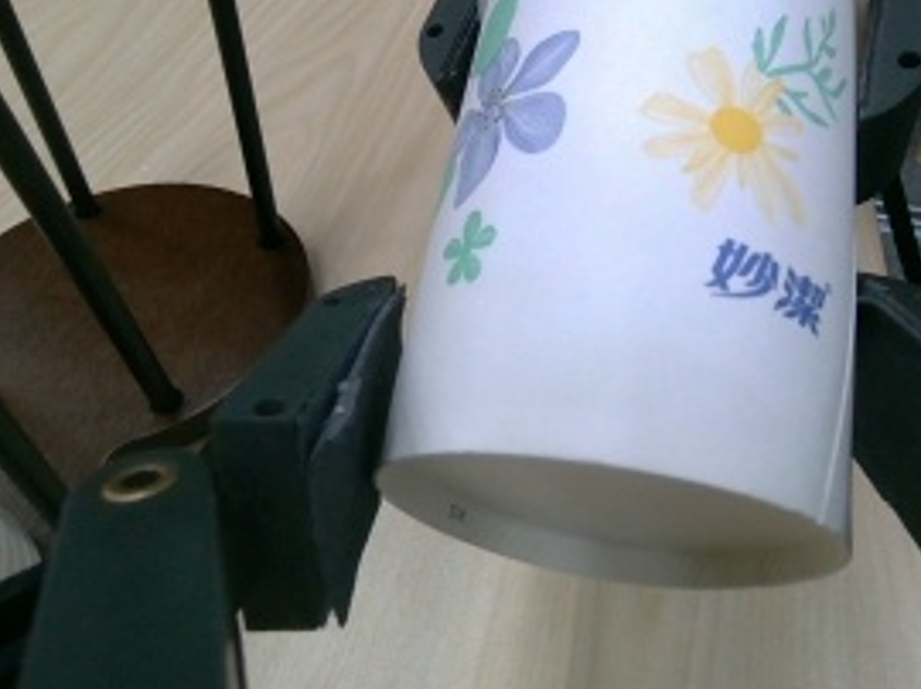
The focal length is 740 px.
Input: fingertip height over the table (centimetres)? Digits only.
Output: 9.3
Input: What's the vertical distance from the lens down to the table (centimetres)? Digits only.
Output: 17.8
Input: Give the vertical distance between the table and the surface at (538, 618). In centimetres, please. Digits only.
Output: 0.0
